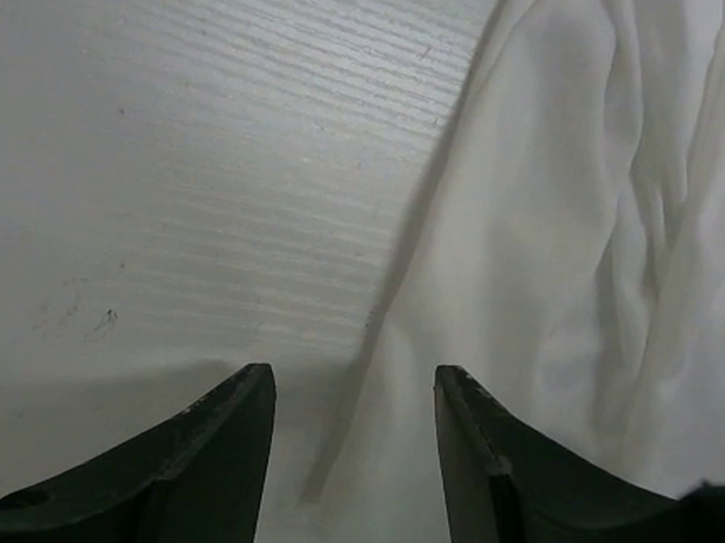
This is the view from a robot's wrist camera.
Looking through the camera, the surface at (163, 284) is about 0.150 m away.
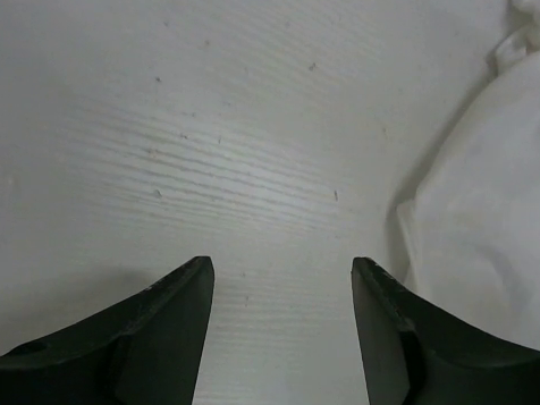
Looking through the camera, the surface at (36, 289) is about 0.156 m away.
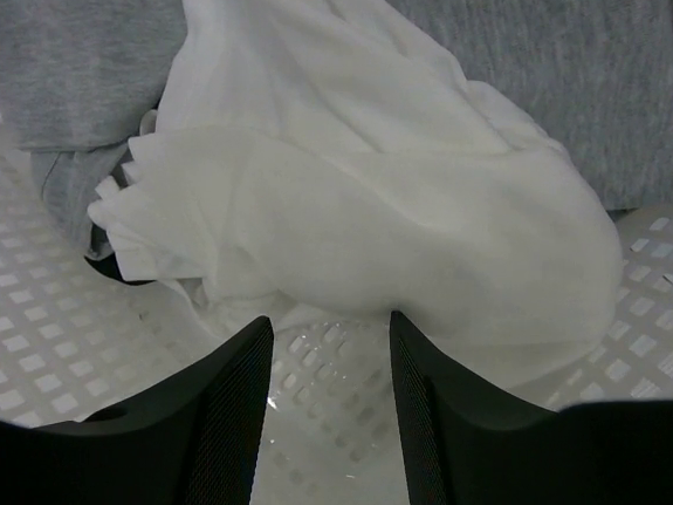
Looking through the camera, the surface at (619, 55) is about 0.122 m away.
